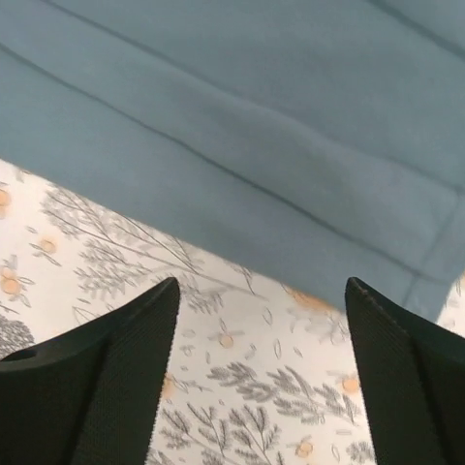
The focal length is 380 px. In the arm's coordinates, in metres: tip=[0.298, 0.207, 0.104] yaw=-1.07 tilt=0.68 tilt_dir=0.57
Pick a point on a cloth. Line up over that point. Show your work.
Cloth: pixel (321, 142)
Going straight down, the gripper lands at: (272, 240)
Gap right in the picture ≈ 0.029 m
Gap up in the picture ≈ 0.058 m
Picture right, in the arm's axes = (cos(yaw), sin(yaw)) = (cos(-1.07), sin(-1.07)) = (0.480, -0.877)
Picture up, in the arm's axes = (-sin(yaw), cos(yaw)) = (0.877, 0.480)
Move = gap right × picture right + gap up × picture up = 0.029 × (0.480, -0.877) + 0.058 × (0.877, 0.480) = (0.065, 0.002) m
Goal = tip + move = (0.298, 0.207) + (0.065, 0.002) = (0.363, 0.209) m
Length of the move = √(0.065² + 0.002²) = 0.065 m
Lined up to begin with (within 0.02 m)? 0.065 ≥ 0.02, so no
